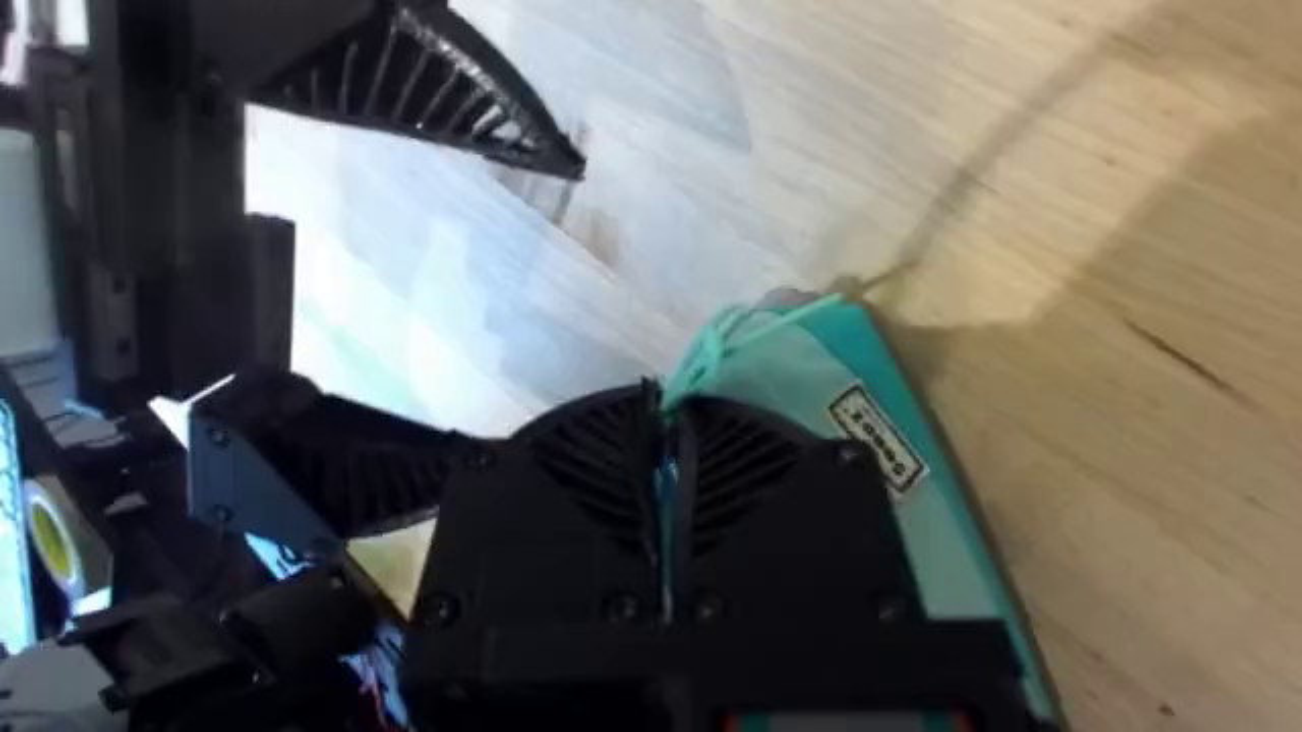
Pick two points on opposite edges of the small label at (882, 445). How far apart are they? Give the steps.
Physical span ≈ 3.6 cm
Endpoints: (842, 393), (913, 485)
Span in the image = sqrt((913 - 842)^2 + (485 - 393)^2) = 116 px
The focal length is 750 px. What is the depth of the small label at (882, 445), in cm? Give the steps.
Depth = focal length * physical span / span in the image = 750 * 3.6 / 116 = 23.3 cm
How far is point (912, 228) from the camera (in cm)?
24.3
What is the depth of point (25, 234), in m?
0.18
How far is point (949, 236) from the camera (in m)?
0.24
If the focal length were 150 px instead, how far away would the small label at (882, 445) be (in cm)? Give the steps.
Depth = focal length * physical span / span in the image = 150 * 3.6 / 116 = 4.7 cm
